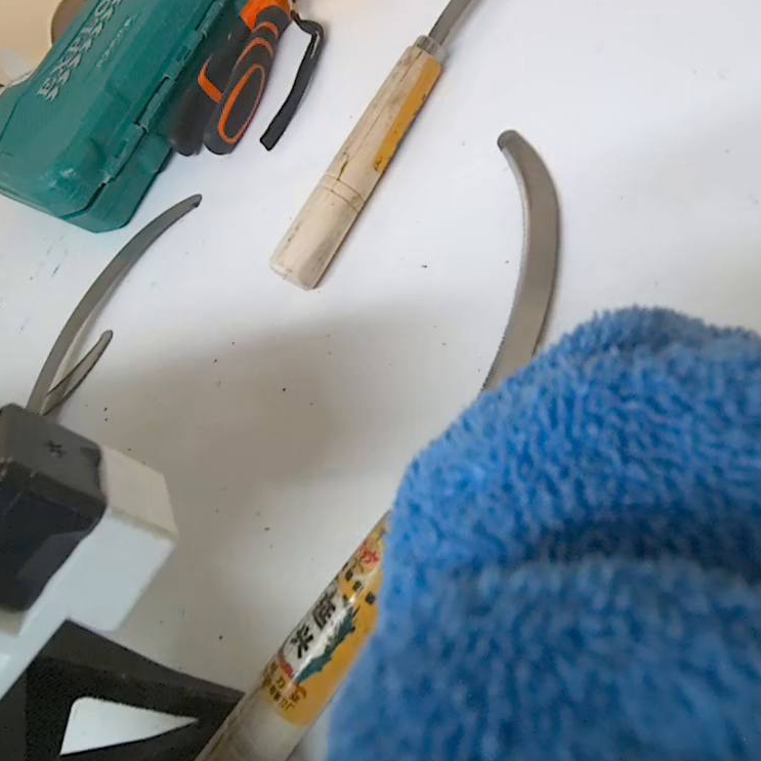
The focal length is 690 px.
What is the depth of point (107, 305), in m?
0.436
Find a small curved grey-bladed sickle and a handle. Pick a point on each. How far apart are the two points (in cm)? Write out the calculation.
Small curved grey-bladed sickle: pixel (535, 183), depth ≈ 29.8 cm
Handle: pixel (344, 187), depth ≈ 33.6 cm
Gap across the image ≈ 9.0 cm
Depth gap = 33.6 − 29.8 = 3.8 cm
Distance = √(gap across the image² + depth gap²) = √(9.0² + 3.8²) = 9.8 cm
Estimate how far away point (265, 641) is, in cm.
26.4
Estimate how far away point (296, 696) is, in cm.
22.2
